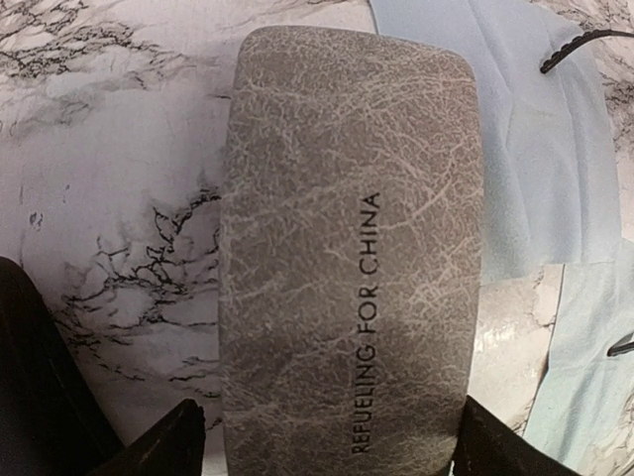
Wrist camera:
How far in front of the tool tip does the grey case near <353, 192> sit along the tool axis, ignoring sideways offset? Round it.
Around 1cm
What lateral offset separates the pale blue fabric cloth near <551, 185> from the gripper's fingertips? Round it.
Right 10cm
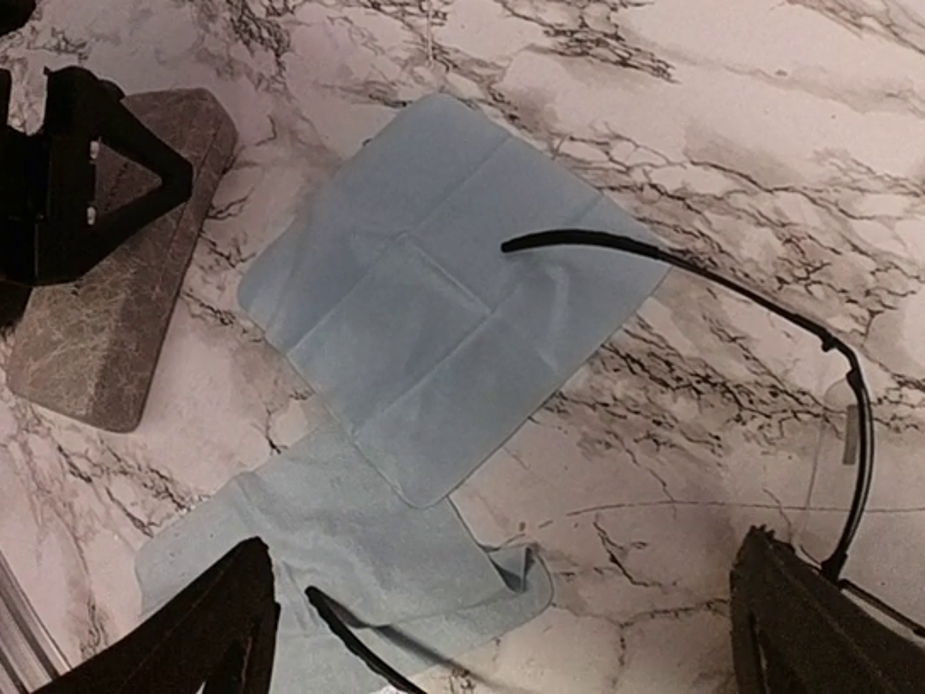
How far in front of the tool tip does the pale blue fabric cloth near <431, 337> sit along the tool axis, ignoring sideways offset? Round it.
Around 12cm
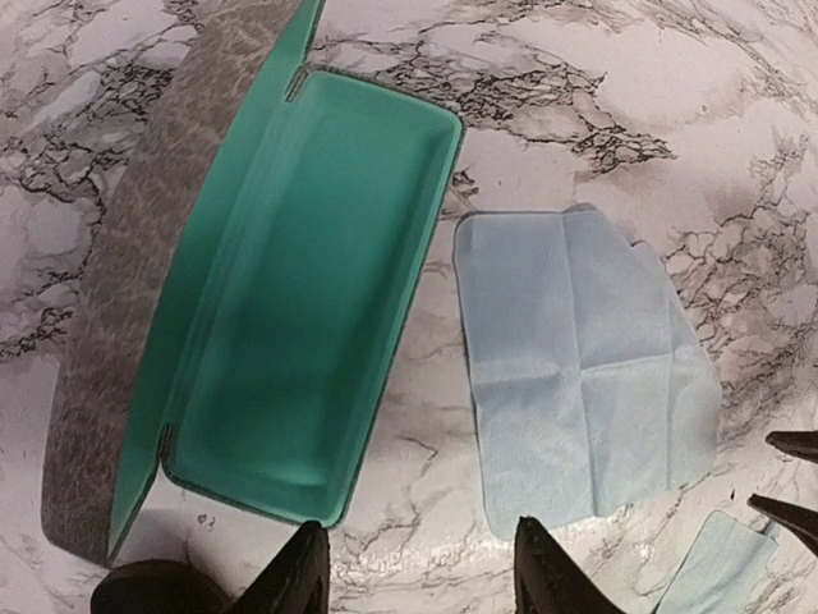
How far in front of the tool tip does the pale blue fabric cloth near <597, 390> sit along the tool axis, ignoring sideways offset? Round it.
Around 8cm
